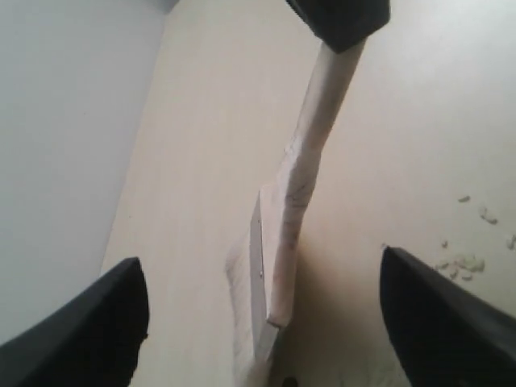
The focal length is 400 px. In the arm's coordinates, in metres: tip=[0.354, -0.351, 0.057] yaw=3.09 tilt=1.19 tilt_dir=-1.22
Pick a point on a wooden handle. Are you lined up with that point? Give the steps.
Wooden handle: at (289, 195)
Going straight down, the gripper lands at: (398, 342)
Offset right in the image ~ -0.004 m
Offset up in the image ~ 0.045 m
Image right, in the arm's axes = (cos(yaw), sin(yaw)) = (cos(3.09), sin(3.09)) = (-0.999, 0.052)
Image up, in the arm's axes = (-sin(yaw), cos(yaw)) = (-0.052, -0.999)
Move = offset right * image right + offset up * image up = -0.004 * (-0.999, 0.052) + 0.045 * (-0.052, -0.999) = (0.002, -0.045) m
New position = tip + move = (0.354, -0.351) + (0.002, -0.045) = (0.356, -0.396) m
Length of the move = sqrt(0.002**2 + (-0.045)**2) = 0.045 m
Lined up (within 0.02 m)? 0.045 >= 0.02, so no
